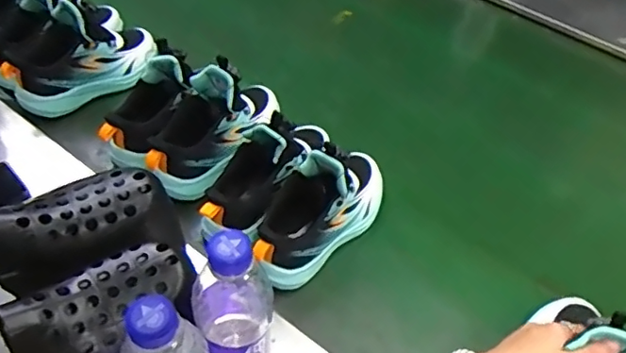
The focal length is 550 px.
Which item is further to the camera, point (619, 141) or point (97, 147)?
point (619, 141)

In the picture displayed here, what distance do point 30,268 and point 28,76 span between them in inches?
14.68

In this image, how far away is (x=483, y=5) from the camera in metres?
1.14

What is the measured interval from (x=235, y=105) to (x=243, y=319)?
0.895 ft

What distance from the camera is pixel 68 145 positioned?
744 mm

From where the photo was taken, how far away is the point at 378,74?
0.91m

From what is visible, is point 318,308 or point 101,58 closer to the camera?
point 318,308

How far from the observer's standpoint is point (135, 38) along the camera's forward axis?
83.1 centimetres

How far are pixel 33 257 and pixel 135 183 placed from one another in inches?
4.03

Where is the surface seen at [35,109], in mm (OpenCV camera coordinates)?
(-375, -91, 745)

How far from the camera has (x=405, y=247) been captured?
2.490 ft

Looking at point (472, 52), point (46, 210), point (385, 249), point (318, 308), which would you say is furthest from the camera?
point (472, 52)

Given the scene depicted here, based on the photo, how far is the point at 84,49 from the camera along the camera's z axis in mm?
748

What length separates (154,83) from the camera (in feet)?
2.34

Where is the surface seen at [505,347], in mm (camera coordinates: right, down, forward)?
(169, 150, 484)

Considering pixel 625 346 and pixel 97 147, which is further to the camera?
pixel 97 147

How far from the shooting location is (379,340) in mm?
648

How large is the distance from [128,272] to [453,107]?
63.5 centimetres

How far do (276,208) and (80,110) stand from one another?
1.153ft

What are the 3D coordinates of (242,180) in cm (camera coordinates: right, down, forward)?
(-8.5, 0.5, 66.5)

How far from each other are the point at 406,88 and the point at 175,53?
39.5 cm

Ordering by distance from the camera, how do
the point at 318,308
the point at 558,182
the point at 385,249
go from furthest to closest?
the point at 558,182 > the point at 385,249 > the point at 318,308

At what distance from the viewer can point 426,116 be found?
2.988 ft
